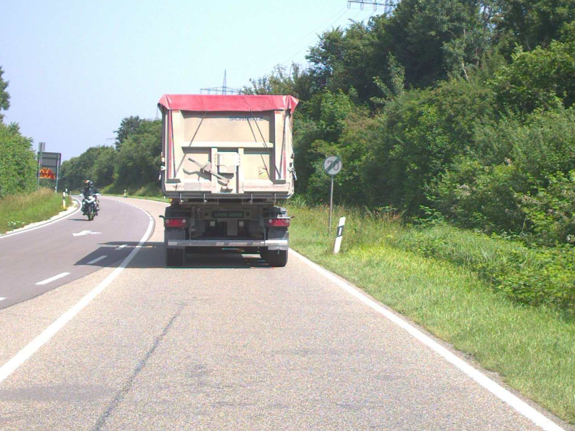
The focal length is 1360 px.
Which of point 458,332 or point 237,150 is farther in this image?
point 237,150

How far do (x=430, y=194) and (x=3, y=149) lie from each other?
3056 centimetres

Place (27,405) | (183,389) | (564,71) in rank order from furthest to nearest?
1. (564,71)
2. (183,389)
3. (27,405)

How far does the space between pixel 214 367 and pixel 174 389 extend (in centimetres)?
127

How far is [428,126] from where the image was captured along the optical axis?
4684 centimetres

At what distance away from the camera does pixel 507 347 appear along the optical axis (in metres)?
13.0

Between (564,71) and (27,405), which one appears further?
(564,71)

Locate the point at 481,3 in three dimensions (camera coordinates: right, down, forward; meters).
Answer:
(10.89, -11.84, 76.20)

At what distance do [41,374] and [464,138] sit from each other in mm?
31770

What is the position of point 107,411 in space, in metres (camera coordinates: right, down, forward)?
(-1.27, 1.38, 9.62)

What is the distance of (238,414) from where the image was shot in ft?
31.2

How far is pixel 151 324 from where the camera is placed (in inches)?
612

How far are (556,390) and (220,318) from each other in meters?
6.59

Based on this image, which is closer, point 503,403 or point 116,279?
point 503,403

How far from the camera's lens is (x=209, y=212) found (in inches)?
1025

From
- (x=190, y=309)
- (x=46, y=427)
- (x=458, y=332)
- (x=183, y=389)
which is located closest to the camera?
(x=46, y=427)

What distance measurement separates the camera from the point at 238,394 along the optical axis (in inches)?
409

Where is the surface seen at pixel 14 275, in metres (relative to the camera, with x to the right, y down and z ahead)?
(-4.88, 1.07, 24.26)

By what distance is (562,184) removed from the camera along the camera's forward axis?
1173 inches

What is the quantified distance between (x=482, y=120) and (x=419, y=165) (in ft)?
18.8

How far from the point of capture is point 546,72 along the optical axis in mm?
45630

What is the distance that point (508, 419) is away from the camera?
366 inches

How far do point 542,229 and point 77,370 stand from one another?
65.6ft
